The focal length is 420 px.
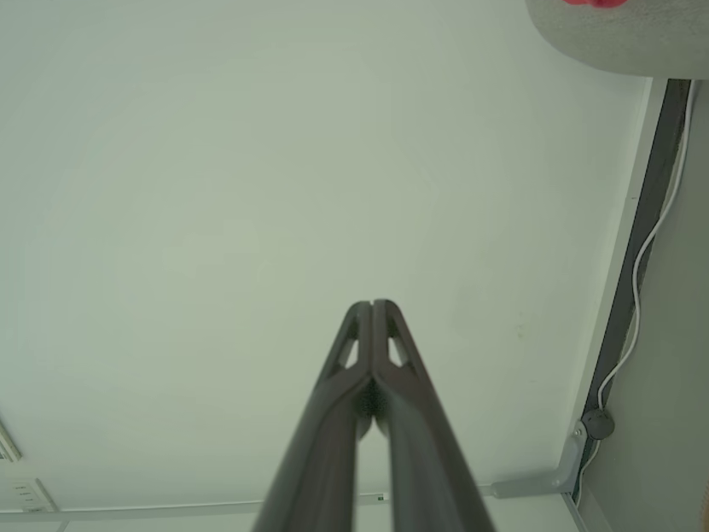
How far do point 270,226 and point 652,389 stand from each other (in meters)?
0.615

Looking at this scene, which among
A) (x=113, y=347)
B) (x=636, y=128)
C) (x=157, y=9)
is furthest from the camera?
(x=113, y=347)

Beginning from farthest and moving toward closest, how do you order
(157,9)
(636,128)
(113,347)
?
(113,347), (636,128), (157,9)

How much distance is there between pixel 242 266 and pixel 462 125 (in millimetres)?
371

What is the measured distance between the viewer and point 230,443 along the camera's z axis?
80.7 cm

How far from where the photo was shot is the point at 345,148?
22.37 inches

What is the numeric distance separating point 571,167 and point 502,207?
0.108 metres

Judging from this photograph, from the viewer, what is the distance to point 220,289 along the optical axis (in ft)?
2.139

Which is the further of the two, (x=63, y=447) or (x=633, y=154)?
(x=63, y=447)

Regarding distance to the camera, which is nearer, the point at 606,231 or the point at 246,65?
the point at 246,65

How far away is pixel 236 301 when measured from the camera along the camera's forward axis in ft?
2.177

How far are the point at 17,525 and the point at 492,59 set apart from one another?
1.207 m

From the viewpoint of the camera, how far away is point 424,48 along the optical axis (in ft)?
1.701

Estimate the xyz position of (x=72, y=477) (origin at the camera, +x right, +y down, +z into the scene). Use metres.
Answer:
(-0.564, 0.423, 0.824)

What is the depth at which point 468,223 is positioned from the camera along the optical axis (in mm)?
633

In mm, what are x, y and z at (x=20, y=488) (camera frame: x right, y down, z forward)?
(-680, 451, 830)

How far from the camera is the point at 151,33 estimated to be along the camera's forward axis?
0.483 metres

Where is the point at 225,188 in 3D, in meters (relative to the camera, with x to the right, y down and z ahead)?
(-0.174, -0.105, 0.580)

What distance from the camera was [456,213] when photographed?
2.049 ft

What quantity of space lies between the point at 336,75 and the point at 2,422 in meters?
0.836

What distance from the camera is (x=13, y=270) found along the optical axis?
0.610m

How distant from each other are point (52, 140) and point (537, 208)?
2.178 feet
